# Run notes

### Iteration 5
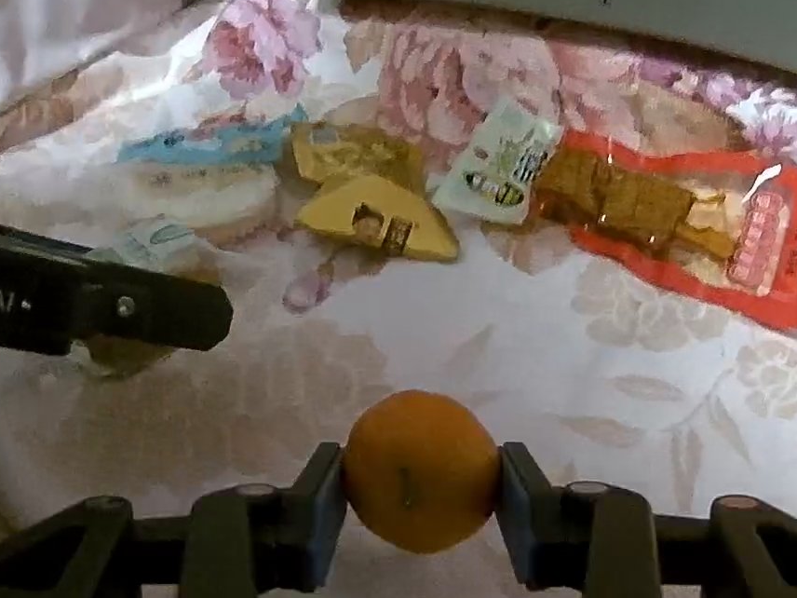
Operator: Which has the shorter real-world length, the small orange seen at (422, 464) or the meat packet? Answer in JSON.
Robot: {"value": "small orange"}

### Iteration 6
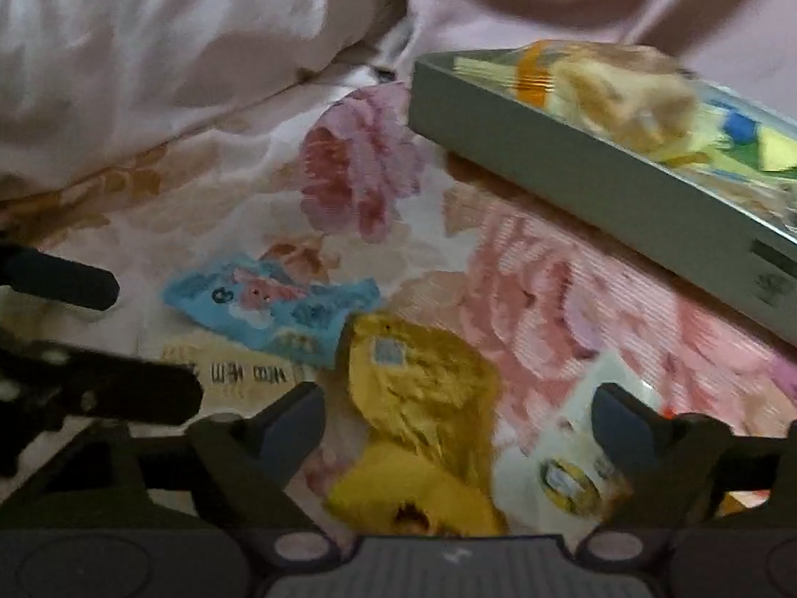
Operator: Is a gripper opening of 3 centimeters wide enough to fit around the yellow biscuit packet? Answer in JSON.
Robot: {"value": false}
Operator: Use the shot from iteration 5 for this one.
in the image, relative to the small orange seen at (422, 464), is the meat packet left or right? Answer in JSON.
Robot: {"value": "right"}
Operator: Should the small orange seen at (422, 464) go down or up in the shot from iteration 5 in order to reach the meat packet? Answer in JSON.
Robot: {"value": "up"}
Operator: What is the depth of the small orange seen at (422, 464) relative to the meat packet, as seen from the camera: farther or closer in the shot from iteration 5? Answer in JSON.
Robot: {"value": "closer"}
